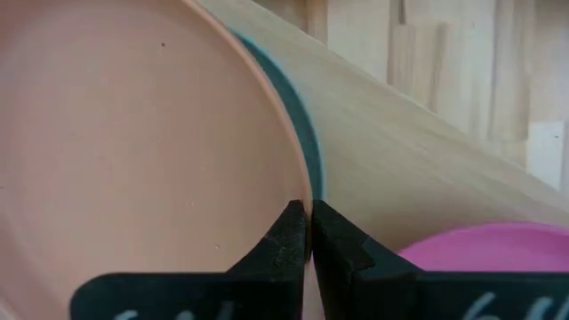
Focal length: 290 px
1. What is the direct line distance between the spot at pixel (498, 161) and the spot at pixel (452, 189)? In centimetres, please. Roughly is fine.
3
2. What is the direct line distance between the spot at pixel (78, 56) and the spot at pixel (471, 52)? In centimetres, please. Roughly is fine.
23
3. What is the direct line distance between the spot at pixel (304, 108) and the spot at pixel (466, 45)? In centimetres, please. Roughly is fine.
12
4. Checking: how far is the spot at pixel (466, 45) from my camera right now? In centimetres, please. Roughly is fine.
20
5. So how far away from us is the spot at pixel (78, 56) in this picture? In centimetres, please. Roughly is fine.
13
